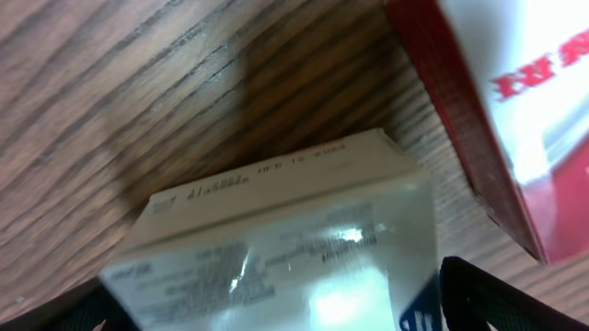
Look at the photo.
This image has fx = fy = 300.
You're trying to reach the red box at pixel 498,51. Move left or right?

right

